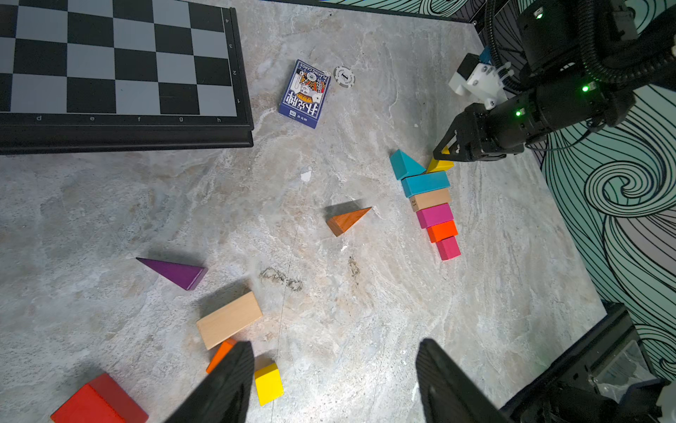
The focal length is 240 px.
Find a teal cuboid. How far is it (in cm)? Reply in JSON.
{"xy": [427, 183], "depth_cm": 40.0}
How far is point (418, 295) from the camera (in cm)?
35.6
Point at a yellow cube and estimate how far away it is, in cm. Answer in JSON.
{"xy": [269, 382], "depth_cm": 24.5}
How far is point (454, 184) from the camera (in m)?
0.439
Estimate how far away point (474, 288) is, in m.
0.394
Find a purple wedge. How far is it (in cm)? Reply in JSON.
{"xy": [175, 273], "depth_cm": 23.9}
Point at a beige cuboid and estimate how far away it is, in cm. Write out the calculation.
Position in the image: (228, 320)
Endpoints: (222, 307), (236, 333)
Size in the image = √((236 − 222)² + (333 − 307)²) = 30 px
Real size ≈ 2.9 cm
Distance from the camera = focal length × real size / size in the image = 240 × 2.9 / 30 = 23.2 cm
